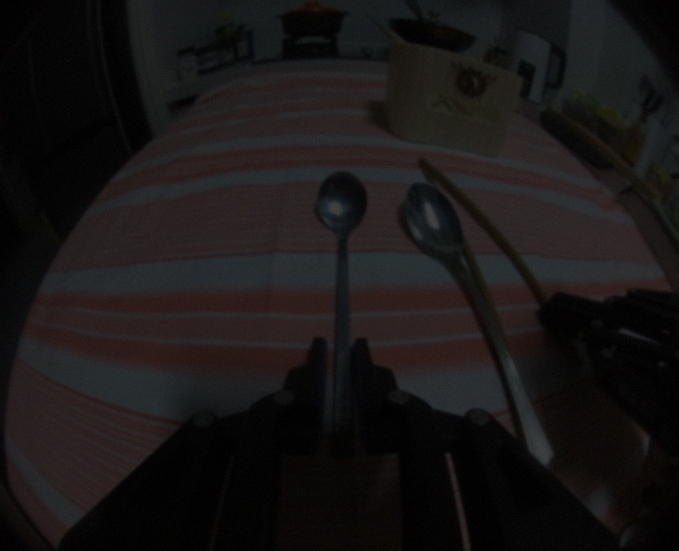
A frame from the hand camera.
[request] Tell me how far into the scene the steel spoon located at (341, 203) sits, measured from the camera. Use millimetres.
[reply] 172 mm
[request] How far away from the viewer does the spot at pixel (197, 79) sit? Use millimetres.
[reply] 472 mm
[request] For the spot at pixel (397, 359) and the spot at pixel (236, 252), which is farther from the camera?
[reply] the spot at pixel (236, 252)
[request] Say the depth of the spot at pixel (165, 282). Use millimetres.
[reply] 148 mm
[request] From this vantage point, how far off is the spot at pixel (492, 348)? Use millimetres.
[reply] 125 mm
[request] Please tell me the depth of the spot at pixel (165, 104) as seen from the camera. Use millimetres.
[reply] 494 mm
